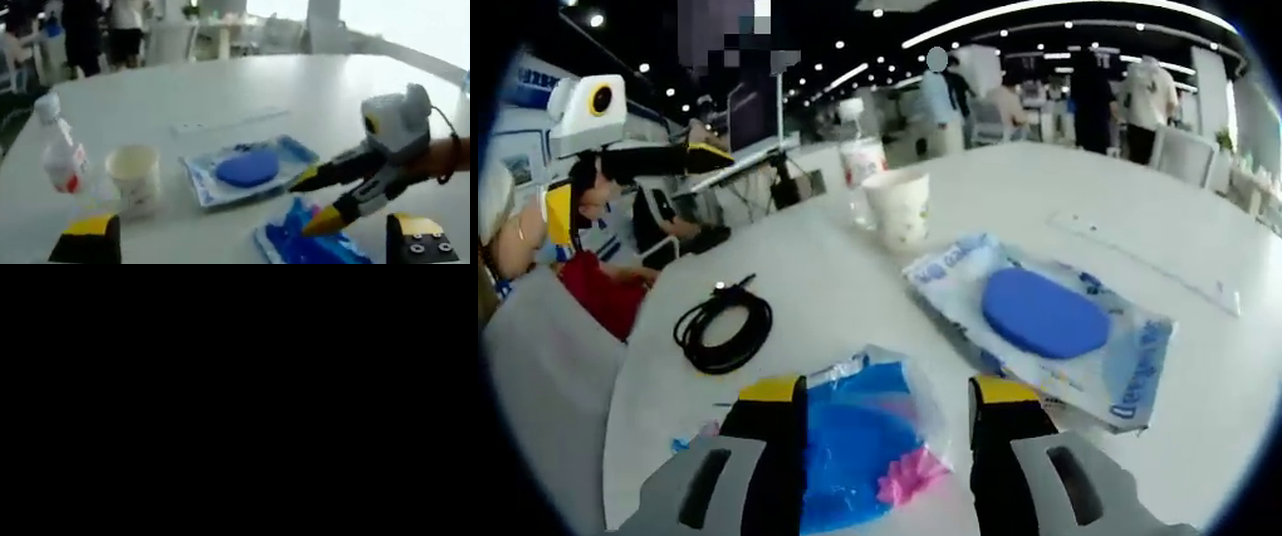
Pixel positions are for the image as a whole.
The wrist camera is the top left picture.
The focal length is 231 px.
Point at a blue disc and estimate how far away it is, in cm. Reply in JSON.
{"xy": [247, 168], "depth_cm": 35.7}
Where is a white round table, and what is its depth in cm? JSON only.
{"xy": [253, 88], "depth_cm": 73.0}
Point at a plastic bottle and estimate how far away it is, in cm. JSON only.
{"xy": [62, 155], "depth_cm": 18.8}
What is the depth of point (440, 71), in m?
1.58
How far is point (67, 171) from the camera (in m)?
0.19
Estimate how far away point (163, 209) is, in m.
0.28
